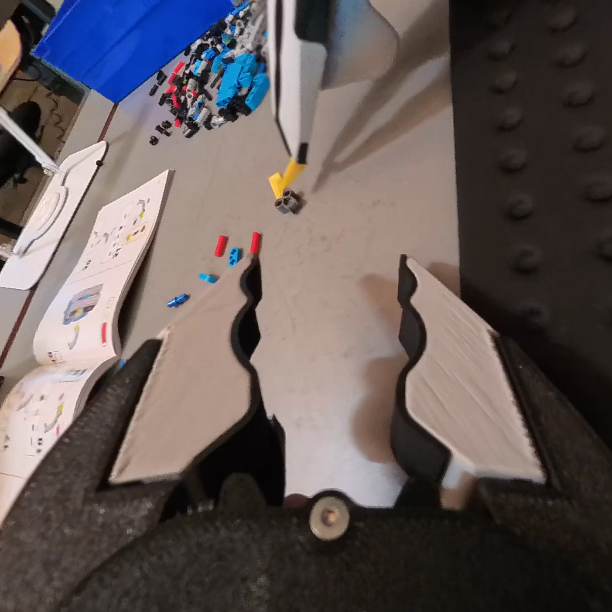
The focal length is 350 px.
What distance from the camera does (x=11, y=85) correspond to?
8.621ft

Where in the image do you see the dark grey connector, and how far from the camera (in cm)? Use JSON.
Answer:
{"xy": [288, 201], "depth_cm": 22.3}

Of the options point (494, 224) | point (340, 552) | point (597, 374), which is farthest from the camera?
point (494, 224)

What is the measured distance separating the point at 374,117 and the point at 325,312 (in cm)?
12.8

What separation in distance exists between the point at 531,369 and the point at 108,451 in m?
0.09

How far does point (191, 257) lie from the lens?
0.915 ft

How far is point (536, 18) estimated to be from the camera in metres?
0.14

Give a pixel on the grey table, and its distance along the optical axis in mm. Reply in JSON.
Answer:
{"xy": [342, 216], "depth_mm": 199}

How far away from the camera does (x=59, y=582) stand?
5.3 centimetres

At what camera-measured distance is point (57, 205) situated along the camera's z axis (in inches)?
19.90

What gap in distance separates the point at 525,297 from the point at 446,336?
0.04m

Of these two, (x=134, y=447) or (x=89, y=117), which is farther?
(x=89, y=117)

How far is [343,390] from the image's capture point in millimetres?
163

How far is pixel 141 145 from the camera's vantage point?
0.43 metres

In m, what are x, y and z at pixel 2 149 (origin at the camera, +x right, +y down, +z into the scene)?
(-1.763, -0.935, 2.186)

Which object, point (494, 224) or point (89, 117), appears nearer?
point (494, 224)

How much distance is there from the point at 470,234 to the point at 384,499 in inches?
4.27

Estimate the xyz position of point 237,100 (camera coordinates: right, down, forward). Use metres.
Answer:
(-0.059, -0.185, 0.311)

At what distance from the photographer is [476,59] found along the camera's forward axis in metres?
0.15
